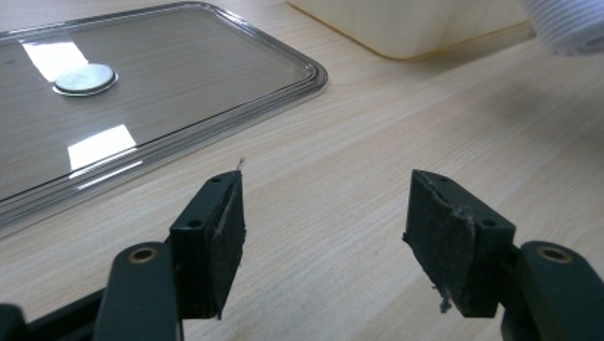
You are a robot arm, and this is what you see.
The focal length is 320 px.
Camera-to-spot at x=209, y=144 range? 18.4 centimetres
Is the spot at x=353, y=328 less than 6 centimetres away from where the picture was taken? no
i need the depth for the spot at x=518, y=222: 16.5 centimetres
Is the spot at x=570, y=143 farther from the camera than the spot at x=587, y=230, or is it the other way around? the spot at x=570, y=143
